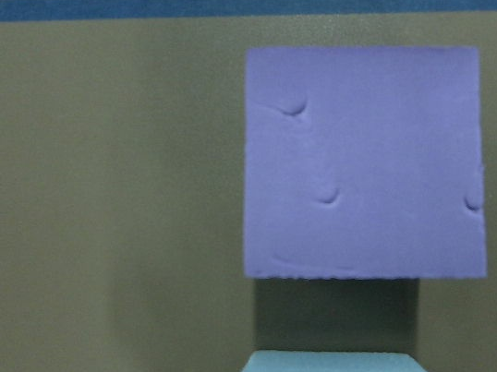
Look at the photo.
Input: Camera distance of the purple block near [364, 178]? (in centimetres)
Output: The purple block near [364, 178] lies at roughly 10.9 centimetres from the camera.
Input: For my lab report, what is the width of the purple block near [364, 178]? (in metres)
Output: The real-world width of the purple block near [364, 178] is close to 0.060 metres.
